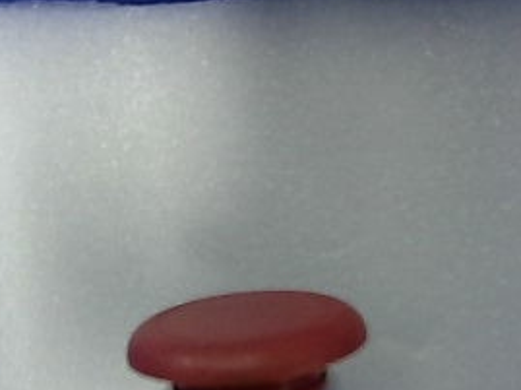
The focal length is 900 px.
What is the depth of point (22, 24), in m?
0.20
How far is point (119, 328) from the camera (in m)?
0.20
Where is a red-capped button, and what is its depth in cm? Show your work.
Location: (246, 342)
Opposite edges: (128, 352), (355, 352)
Size in pixels = 355 − 128 = 227 px
Real size ≈ 3.9 cm
Distance from the camera = focal length × real size ÷ size in pixels = 900 × 3.9 ÷ 227 = 15.5 cm
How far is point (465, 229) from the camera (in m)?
0.19
